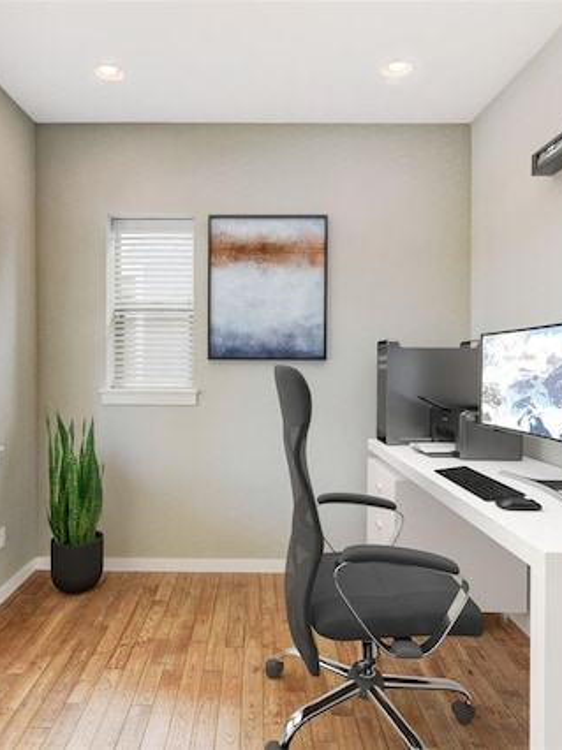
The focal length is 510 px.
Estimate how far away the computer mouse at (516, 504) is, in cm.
147.7
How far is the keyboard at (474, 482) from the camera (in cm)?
174.9
